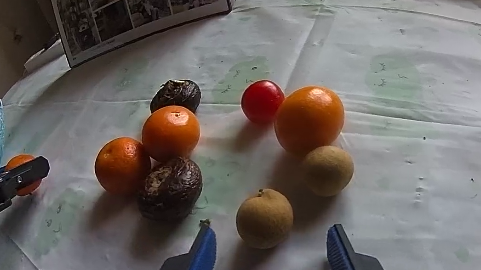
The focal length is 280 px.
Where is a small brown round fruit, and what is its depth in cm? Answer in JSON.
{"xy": [170, 191], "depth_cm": 13.8}
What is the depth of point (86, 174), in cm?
19.3
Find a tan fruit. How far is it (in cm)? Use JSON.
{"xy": [265, 218], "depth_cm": 12.1}
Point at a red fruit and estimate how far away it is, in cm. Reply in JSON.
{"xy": [262, 98], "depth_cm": 17.7}
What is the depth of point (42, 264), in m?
0.145
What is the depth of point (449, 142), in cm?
14.9
